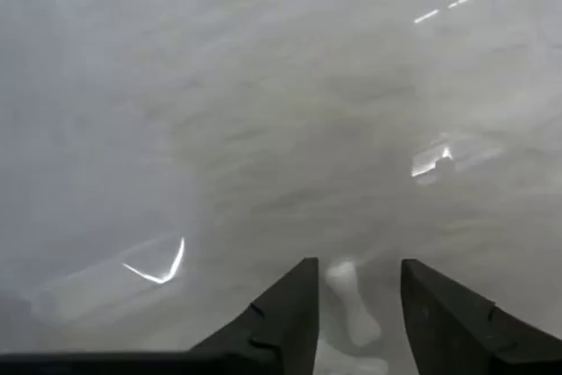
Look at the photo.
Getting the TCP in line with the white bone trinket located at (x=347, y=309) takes 0.4cm left and 1.1cm down.
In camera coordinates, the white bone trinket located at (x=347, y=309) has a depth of 11.3cm.
